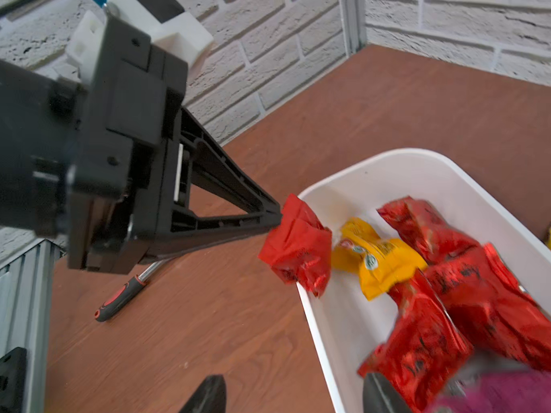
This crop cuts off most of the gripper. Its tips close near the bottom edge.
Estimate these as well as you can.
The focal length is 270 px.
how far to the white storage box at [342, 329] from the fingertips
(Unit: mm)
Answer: My estimate: 164 millimetres.
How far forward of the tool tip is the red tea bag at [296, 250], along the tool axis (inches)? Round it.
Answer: Still 4 inches.
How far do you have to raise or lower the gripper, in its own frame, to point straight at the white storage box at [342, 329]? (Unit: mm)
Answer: It's 95 millimetres down.
